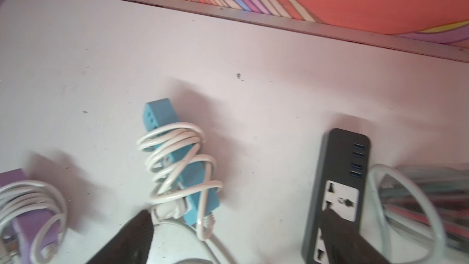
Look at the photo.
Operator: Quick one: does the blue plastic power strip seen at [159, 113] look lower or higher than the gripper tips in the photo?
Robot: Higher.
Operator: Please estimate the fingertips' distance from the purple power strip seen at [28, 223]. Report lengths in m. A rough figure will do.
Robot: 0.32 metres.
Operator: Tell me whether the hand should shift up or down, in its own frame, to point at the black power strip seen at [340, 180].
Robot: Down.
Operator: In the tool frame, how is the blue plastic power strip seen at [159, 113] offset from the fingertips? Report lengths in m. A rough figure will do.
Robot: 0.10 metres left, then 0.03 metres down, then 0.17 metres forward.
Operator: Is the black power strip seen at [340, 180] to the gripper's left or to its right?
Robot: Right.
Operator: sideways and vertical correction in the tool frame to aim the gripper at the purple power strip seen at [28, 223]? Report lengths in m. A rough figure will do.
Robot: 0.27 metres left, then 0.14 metres down.
